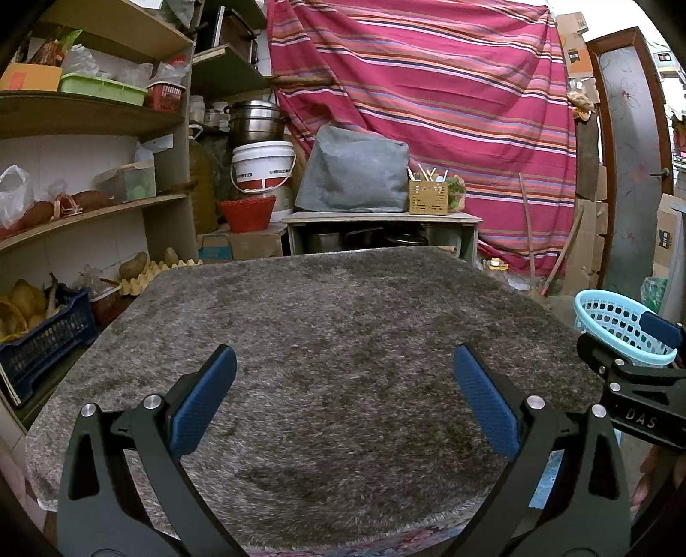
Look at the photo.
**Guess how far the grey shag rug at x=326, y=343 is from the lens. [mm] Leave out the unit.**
305

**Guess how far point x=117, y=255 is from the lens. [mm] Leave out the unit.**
708

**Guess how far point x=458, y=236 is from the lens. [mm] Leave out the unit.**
993

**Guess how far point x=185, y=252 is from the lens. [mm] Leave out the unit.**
879

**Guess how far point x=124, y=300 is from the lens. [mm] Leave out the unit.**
626

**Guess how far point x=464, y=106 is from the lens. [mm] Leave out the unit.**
1100

